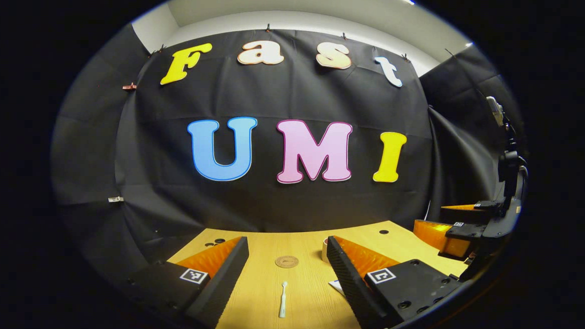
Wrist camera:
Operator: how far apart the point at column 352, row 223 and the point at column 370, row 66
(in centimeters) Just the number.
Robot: 105.5
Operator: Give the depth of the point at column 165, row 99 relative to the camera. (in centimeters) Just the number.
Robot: 61.7
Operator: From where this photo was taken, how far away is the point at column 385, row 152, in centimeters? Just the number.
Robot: 74.8
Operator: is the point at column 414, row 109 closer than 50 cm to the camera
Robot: no
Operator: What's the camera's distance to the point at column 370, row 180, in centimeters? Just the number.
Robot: 76.0
